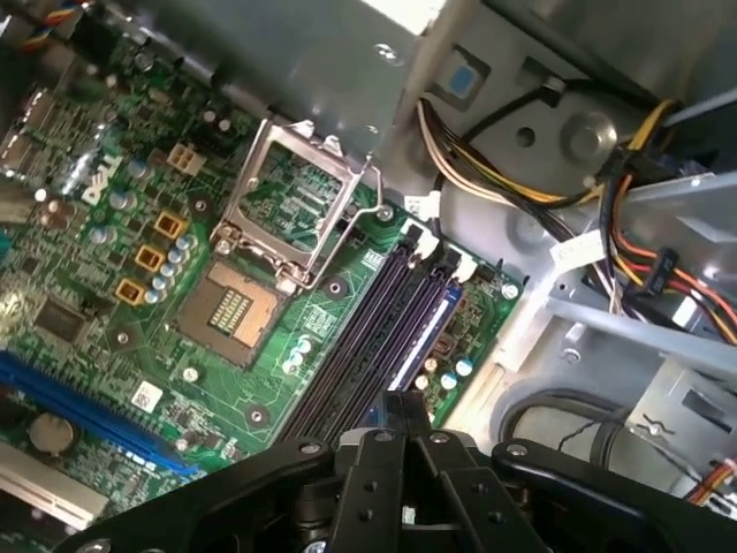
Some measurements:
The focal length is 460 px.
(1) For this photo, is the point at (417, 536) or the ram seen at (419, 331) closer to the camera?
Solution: The point at (417, 536)
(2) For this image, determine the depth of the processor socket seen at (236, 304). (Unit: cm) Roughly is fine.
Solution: 22 centimetres
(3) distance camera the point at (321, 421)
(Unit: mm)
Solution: 222 millimetres
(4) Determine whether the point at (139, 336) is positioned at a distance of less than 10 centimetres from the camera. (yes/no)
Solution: No
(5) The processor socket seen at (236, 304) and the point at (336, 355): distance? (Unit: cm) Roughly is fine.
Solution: 5 centimetres
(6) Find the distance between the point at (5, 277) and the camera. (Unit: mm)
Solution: 217 millimetres
